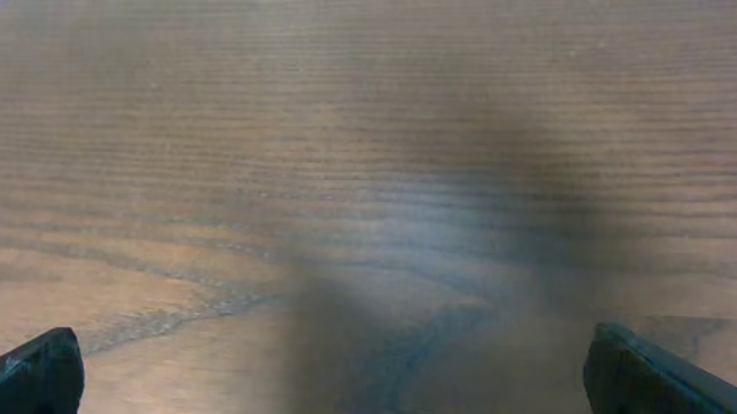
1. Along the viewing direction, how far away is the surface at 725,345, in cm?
Its depth is about 18 cm.
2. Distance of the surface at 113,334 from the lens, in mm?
The surface at 113,334 sits about 186 mm away.
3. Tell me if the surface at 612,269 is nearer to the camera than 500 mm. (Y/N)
Y.
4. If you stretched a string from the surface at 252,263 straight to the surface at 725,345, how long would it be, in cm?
Roughly 17 cm.
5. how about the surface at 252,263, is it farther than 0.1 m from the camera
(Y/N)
Y.
